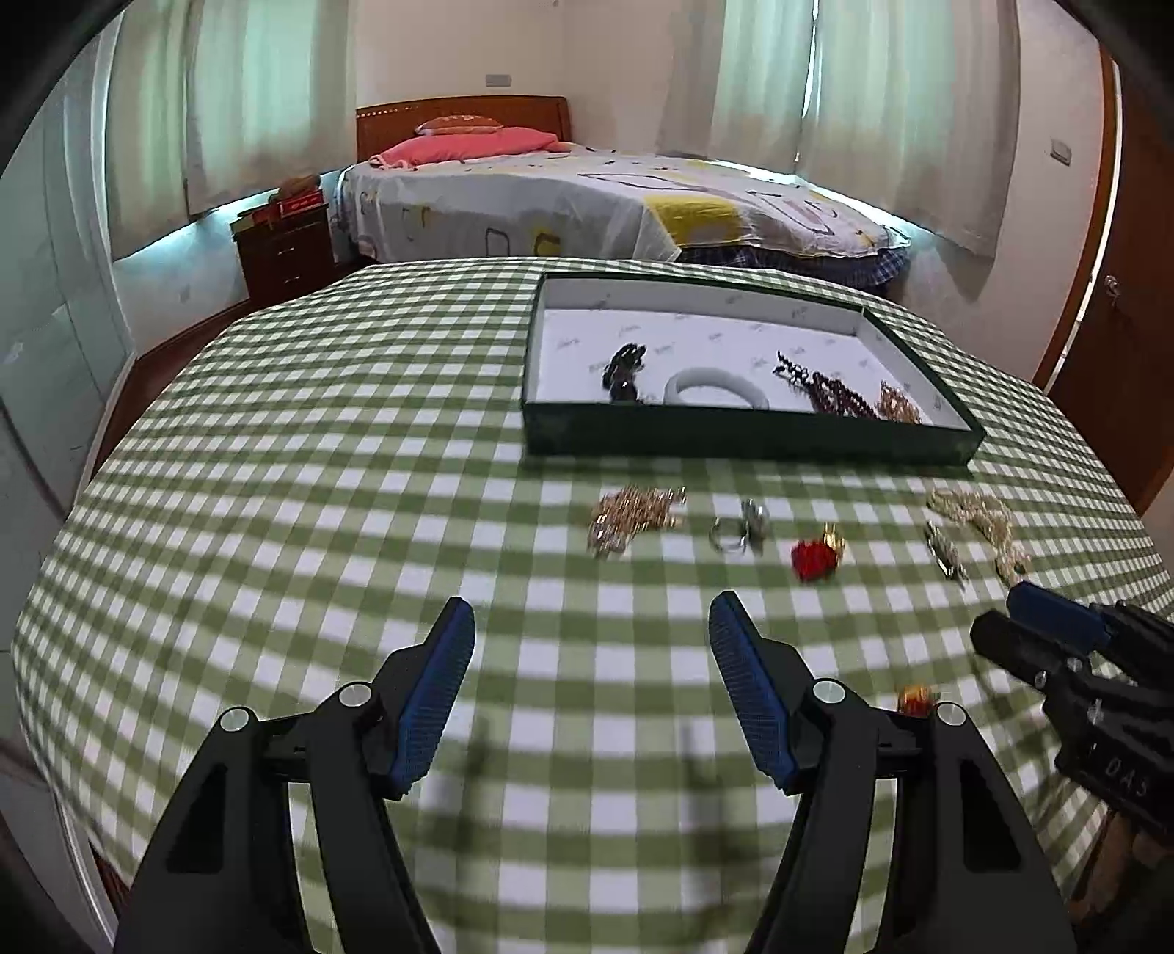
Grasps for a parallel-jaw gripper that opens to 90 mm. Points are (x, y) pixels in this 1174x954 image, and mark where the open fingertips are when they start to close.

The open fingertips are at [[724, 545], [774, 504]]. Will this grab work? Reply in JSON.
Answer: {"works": true}

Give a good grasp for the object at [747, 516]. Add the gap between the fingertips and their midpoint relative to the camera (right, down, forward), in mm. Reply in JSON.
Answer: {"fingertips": [[731, 536], [765, 509]], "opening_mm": 28, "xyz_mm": [75, 15, 208]}

